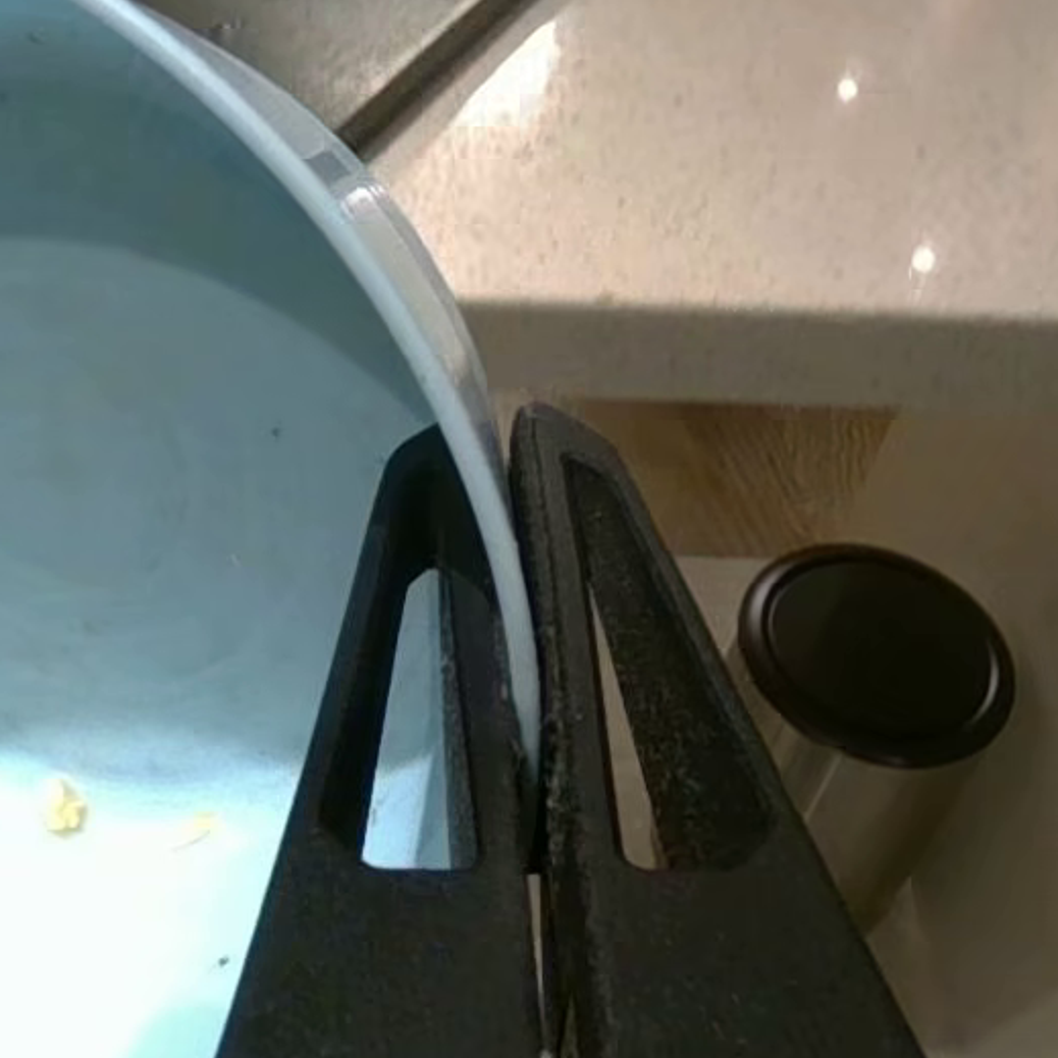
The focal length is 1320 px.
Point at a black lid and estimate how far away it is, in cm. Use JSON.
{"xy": [873, 647], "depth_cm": 98.3}
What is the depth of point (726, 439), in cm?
158.5
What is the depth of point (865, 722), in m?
0.938
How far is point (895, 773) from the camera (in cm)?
92.5
